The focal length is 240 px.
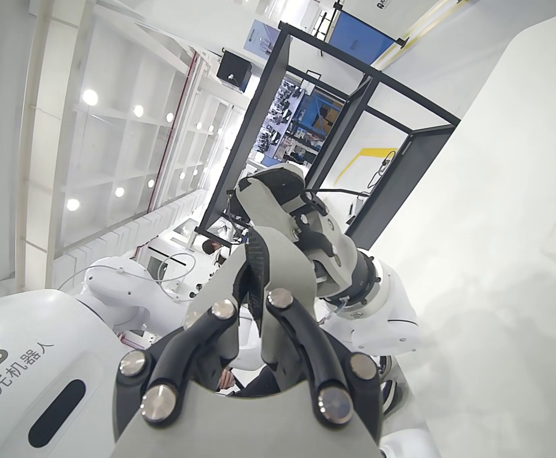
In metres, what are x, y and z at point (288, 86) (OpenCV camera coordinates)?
(0.153, -2.132, 3.545)

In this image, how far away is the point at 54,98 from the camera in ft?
6.763

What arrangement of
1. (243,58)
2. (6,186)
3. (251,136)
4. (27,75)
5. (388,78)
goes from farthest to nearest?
(243,58)
(6,186)
(27,75)
(251,136)
(388,78)

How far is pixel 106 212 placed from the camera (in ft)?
11.737

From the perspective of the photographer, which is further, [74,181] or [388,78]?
[74,181]

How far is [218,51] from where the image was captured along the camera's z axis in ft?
10.136

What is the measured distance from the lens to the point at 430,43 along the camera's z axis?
228.6cm

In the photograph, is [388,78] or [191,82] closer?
[388,78]

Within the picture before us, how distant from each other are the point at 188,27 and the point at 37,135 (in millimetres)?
2218

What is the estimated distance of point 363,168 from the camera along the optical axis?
2.554 meters

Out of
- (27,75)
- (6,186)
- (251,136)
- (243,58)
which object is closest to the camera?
(251,136)

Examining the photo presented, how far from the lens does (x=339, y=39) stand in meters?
3.141

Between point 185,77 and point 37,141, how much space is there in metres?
2.815

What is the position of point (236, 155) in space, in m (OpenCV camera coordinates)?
(-0.145, -0.247, 0.807)

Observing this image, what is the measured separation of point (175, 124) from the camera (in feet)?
13.453

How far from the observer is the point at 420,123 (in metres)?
1.826

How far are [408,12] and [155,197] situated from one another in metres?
4.588

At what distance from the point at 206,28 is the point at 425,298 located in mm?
3866

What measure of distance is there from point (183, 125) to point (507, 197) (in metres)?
4.682

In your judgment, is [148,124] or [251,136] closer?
[251,136]

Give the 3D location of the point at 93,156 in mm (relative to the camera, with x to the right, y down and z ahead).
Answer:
(-2460, -958, 2934)

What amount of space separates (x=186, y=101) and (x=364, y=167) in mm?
3284

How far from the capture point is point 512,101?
394 millimetres
